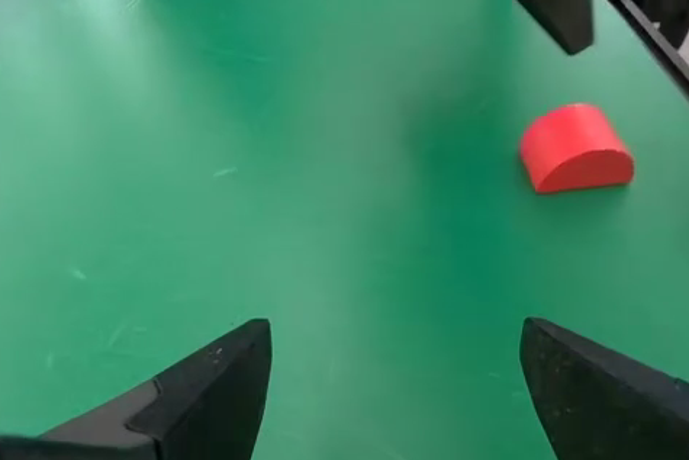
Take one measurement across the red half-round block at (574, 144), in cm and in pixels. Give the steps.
Real span: about 3.6 cm
Opposite edges: (570, 104), (580, 189)
Span in pixels = sqrt((580 - 570)^2 + (189 - 104)^2) = 86 px
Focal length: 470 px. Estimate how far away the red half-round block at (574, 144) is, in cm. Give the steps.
Depth = focal length * real span / span in pixels = 470 * 3.6 / 86 = 19.7 cm
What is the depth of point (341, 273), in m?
0.18
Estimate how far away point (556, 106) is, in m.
0.23
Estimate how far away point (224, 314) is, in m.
0.18
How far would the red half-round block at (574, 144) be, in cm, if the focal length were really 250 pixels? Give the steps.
Depth = focal length * real span / span in pixels = 250 * 3.6 / 86 = 10.5 cm
